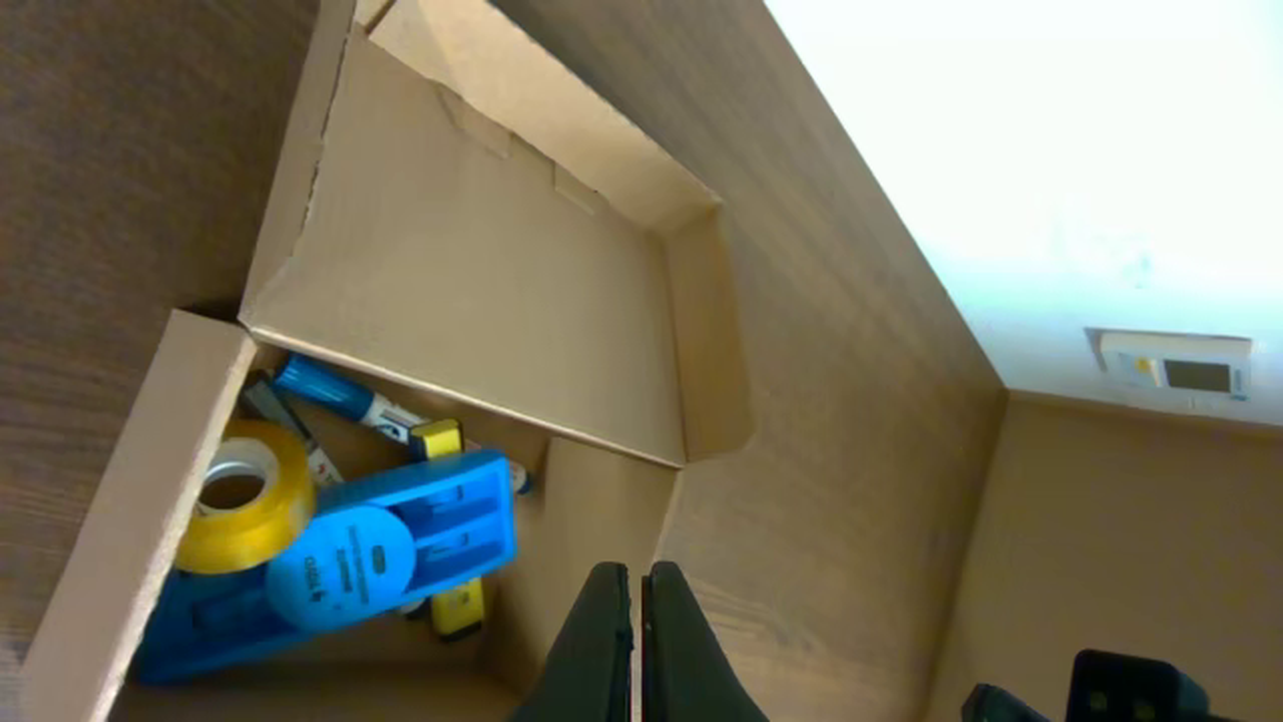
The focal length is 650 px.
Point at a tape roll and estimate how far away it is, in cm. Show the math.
Position in the image: (255, 504)
Endpoints: (230, 573), (284, 428)
Span in pixels = sqrt((284 - 230)**2 + (573 - 428)**2) = 155 px
Real span ~ 5.5 cm
Distance = focal length * real span / span in pixels = 650 * 5.5 / 155 = 23.1 cm
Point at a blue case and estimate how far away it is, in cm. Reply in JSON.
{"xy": [407, 534], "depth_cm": 26.1}
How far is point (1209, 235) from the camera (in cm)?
50.7
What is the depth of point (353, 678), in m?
0.286
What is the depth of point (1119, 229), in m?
0.541
